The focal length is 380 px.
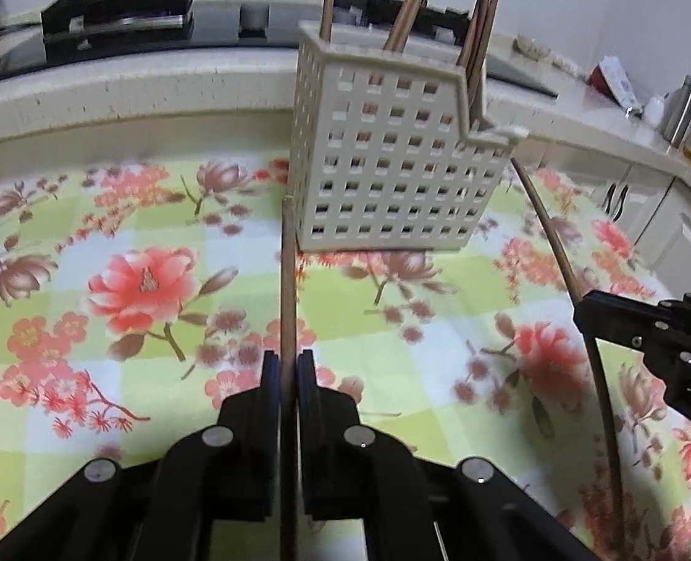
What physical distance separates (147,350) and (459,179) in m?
0.228

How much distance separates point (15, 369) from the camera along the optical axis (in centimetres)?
15.7

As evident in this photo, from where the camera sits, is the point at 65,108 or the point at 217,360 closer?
the point at 217,360

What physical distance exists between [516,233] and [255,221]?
25.3cm

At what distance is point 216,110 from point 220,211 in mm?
97

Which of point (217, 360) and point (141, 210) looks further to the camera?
point (141, 210)

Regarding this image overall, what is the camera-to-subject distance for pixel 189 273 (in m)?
0.240

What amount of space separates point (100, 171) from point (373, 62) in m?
0.278

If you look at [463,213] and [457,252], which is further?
[457,252]

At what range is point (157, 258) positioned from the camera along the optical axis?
0.242 metres

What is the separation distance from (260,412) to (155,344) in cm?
14.1

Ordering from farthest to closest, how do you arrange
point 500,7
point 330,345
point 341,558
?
point 500,7 → point 330,345 → point 341,558

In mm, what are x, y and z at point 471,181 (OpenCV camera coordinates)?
(91, -69, 254)

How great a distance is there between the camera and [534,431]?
0.682 feet

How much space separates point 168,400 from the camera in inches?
6.97

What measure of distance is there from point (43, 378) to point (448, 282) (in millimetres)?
282

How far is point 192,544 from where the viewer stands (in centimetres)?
4.8

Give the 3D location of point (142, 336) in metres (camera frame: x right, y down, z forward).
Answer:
(-0.118, 0.034, 0.199)

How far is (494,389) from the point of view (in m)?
0.225

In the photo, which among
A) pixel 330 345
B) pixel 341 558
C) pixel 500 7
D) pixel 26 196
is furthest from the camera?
pixel 500 7

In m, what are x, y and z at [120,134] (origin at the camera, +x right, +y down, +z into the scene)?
(-0.203, -0.136, 0.287)

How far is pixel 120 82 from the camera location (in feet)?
0.781

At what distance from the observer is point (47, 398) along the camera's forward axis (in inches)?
6.09
